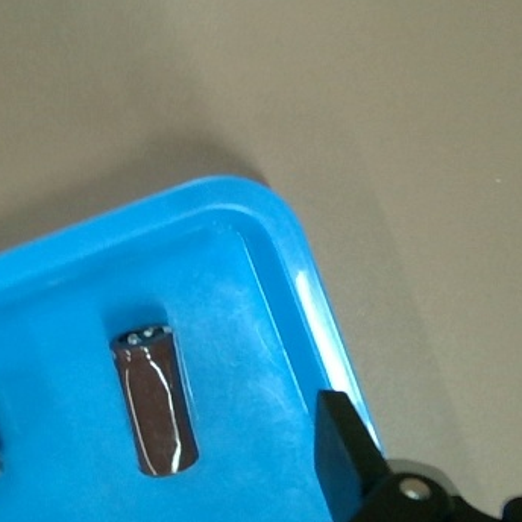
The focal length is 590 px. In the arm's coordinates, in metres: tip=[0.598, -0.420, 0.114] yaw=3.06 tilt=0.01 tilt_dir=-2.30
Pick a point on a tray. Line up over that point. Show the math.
Tray: pixel (289, 269)
Spot straight below the gripper: (156, 311)
Gap right in the picture ≈ 0.057 m
Gap up in the picture ≈ 0.026 m
Picture right, in the arm's axes = (cos(yaw), sin(yaw)) = (cos(3.06), sin(3.06)) = (-0.997, 0.082)
Picture up, in the arm's axes = (-sin(yaw), cos(yaw)) = (-0.082, -0.997)
Move = gap right × picture right + gap up × picture up = 0.057 × (-0.997, 0.082) + 0.026 × (-0.082, -0.997) = (-0.059, -0.021) m
New position = tip + move = (0.598, -0.420) + (-0.059, -0.021) = (0.539, -0.441) m
Length of the move = √((-0.059)² + (-0.021)²) = 0.063 m
Lined up to begin with (within 0.02 m)? 0.063 ≥ 0.02, so no
